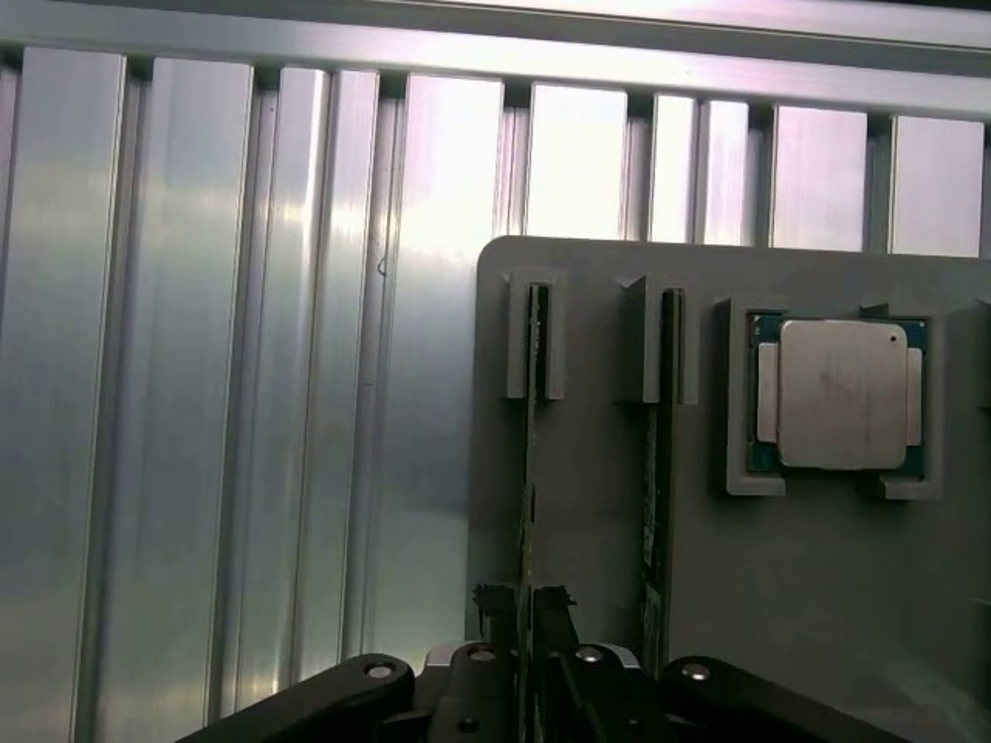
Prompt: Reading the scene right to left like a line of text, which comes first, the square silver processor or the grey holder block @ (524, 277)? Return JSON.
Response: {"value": "the square silver processor"}

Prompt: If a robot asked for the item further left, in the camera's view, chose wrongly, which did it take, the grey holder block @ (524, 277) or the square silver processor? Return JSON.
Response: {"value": "the square silver processor"}

